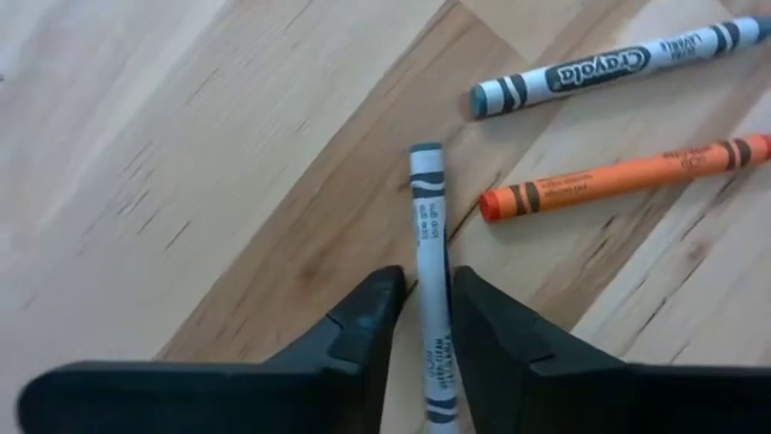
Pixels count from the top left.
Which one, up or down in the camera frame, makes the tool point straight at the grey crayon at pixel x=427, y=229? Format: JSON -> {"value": "up"}
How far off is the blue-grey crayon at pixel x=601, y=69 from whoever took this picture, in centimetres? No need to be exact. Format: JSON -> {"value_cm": 9}
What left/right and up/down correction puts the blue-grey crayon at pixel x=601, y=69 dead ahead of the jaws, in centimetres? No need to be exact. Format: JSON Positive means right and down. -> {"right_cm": 4, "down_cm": -6}
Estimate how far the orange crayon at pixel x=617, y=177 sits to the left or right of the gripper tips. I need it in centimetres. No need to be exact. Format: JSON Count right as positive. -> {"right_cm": 4}
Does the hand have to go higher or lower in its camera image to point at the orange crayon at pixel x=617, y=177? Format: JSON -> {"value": "up"}
